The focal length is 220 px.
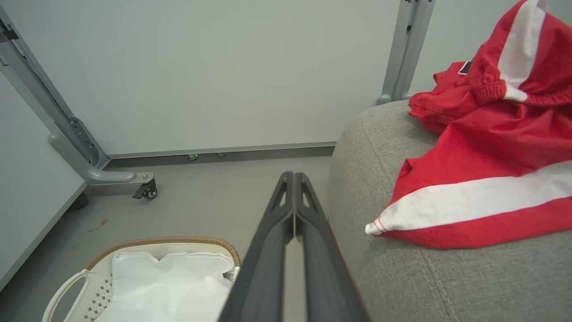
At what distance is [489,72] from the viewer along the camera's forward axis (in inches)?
8.12

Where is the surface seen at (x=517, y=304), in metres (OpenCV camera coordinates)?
(0.161, 0.099, 0.140)

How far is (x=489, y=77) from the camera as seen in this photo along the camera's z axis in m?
0.205

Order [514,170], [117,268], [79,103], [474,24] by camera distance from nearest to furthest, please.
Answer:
[514,170] → [117,268] → [474,24] → [79,103]

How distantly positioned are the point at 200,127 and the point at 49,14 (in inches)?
17.65

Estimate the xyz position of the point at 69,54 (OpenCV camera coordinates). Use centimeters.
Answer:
(-57.4, -28.4, 55.2)

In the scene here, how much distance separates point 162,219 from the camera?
645 mm

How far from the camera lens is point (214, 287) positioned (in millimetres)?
432

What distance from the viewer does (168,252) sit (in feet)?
1.421

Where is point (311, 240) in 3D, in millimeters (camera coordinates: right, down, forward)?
(8, 25, 70)

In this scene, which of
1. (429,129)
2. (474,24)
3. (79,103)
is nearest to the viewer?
(429,129)

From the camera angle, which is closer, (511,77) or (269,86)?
(511,77)

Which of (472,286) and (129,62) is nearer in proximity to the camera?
(472,286)

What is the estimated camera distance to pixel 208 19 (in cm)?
51.4

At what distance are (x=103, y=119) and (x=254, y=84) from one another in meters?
0.502

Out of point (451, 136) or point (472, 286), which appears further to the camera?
point (451, 136)

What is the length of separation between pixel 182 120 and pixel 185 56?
0.200 meters

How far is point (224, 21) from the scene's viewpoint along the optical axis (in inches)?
20.41

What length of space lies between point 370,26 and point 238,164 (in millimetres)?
584

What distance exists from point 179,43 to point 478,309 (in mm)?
698

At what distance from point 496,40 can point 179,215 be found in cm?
74.8

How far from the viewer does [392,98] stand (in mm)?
646

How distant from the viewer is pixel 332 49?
56.3 centimetres
